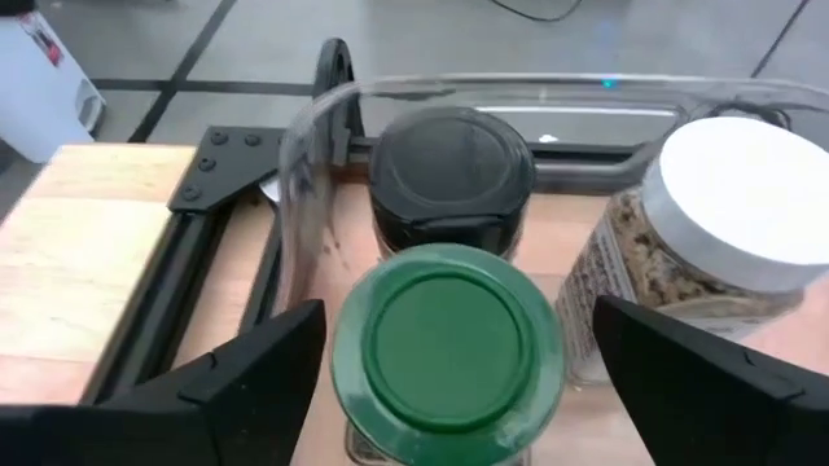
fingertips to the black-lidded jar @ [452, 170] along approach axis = 0.9 centimetres
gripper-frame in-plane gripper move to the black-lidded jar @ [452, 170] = left by 0.1 centimetres and up by 3.5 centimetres
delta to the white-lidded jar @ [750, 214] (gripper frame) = right by 6.6 centimetres, up by 2.8 centimetres and back by 0.5 centimetres
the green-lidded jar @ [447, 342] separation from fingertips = 2.9 centimetres
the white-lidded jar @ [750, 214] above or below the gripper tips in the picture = above
